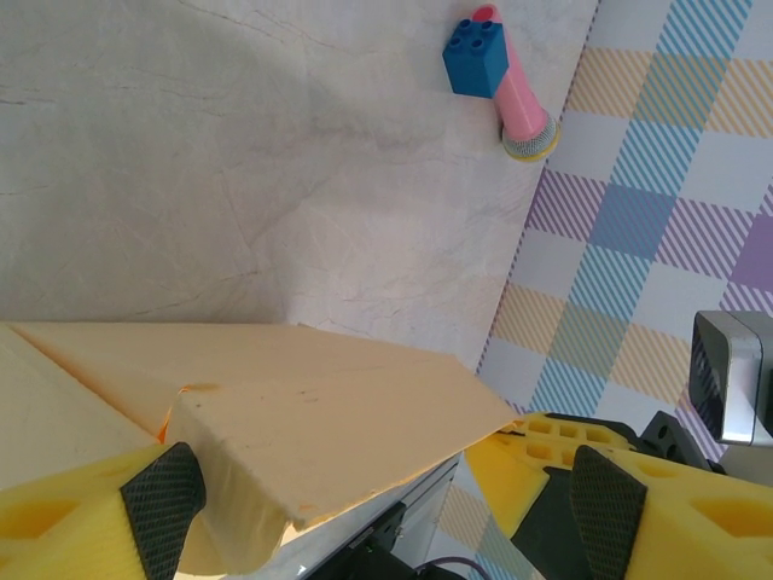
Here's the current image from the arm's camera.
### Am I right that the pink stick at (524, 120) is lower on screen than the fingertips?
No.

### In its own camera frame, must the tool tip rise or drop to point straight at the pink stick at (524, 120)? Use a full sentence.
In the wrist camera image, pointing straight at the pink stick at (524, 120) requires the gripper to move up.

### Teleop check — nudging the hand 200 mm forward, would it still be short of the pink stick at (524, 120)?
Yes.

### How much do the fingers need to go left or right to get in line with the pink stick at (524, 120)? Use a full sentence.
Lining my fingers up with the pink stick at (524, 120) takes a sideways move of 128 mm to the right.

